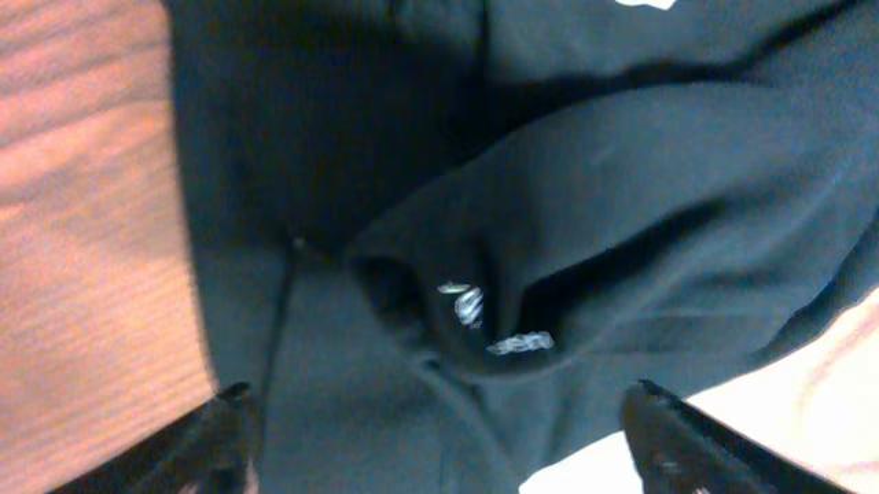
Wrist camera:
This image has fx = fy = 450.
Lining up with the black cloth @ [591, 158] — what's the left/right and up/down move for the gripper (meters)?
0.044m to the right, 0.038m up
0.092m forward along the gripper axis — would that still leave it short of the black cloth @ [591, 158]?
no
